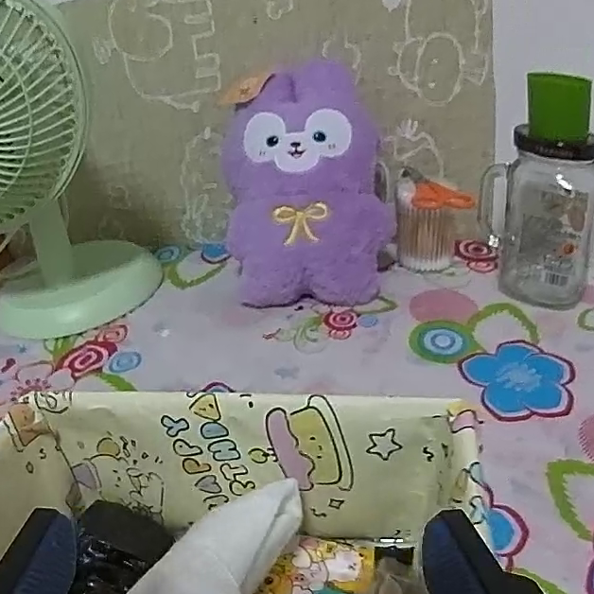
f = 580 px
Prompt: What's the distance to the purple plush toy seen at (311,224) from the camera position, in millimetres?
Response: Close to 448 millimetres.

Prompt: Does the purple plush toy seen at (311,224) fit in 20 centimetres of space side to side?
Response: yes

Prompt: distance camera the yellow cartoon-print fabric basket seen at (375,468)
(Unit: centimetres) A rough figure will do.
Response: It's about 23 centimetres away.

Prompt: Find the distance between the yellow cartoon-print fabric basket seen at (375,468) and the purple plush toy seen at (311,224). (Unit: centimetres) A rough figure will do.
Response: Best guess: 27 centimetres.

